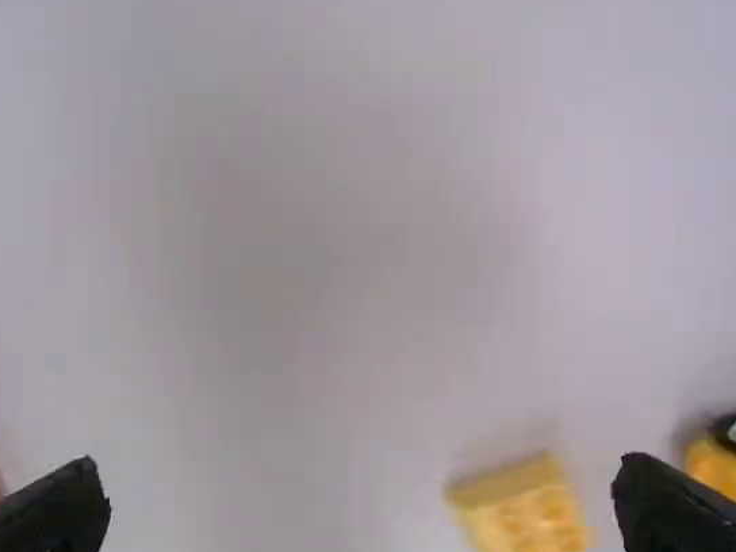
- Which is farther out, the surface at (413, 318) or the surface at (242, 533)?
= surface at (242, 533)
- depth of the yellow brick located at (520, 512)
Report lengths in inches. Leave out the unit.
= 7.7
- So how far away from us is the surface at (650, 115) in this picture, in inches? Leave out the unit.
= 7.0
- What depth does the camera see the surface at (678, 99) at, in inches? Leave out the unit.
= 6.9
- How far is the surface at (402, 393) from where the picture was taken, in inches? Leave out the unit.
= 8.3
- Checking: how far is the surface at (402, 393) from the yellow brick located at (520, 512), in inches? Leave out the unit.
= 2.4
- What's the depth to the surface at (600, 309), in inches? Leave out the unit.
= 7.7
